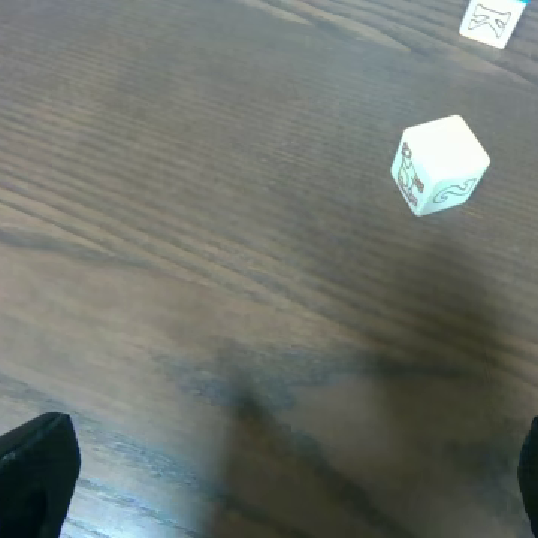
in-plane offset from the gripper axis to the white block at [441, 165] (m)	0.063 right and 0.021 up
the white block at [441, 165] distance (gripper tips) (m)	0.151
